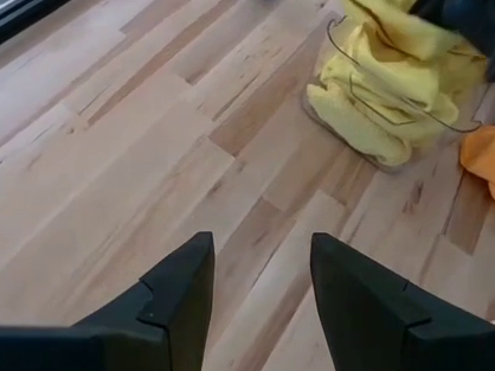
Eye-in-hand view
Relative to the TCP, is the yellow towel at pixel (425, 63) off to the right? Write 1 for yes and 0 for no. 1
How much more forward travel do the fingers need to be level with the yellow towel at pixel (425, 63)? 28.3 cm
